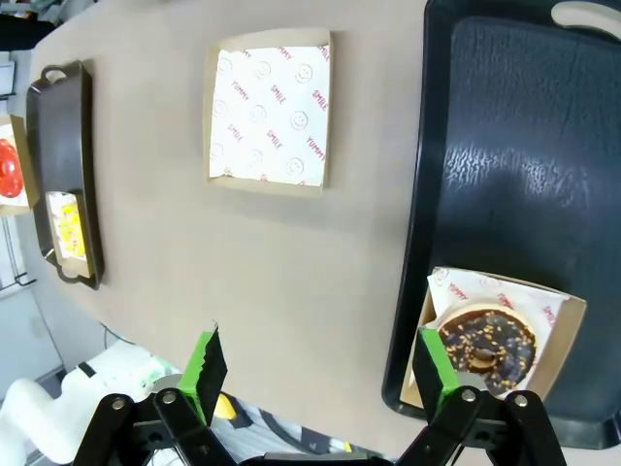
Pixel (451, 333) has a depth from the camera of 10.5 inches.
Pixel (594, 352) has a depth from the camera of 9.4 inches.
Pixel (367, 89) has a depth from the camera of 10.9 inches.
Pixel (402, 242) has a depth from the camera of 12.0 inches.
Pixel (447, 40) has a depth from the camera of 9.0 inches.
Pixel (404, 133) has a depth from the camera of 10.8 inches.
